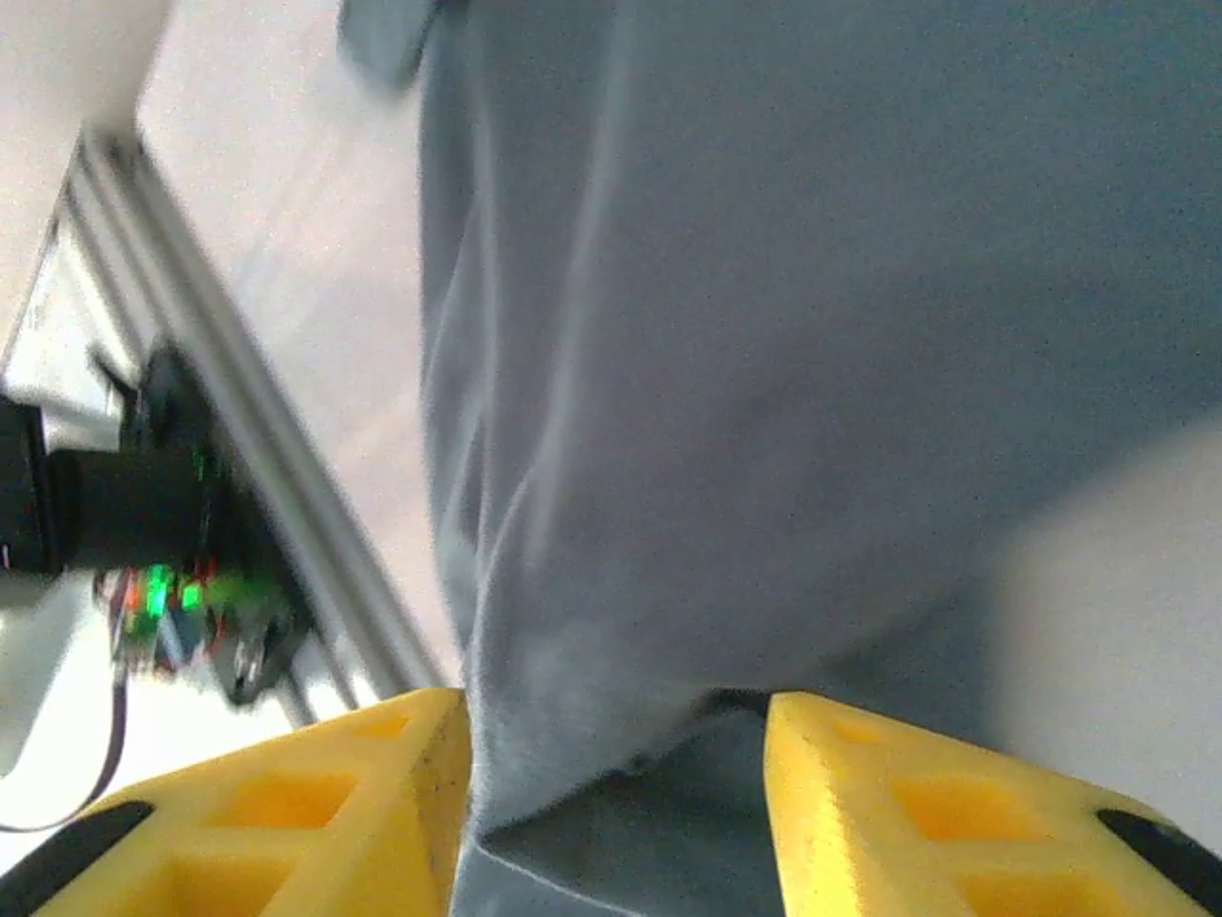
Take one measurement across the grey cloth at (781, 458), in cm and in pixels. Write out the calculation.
Real span: about 20.0 cm
Edges: (430, 458), (1116, 458)
Apparent span = 1116 - 430 = 686 px
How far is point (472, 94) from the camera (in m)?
0.271
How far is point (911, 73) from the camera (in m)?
0.179
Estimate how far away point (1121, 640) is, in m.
0.149
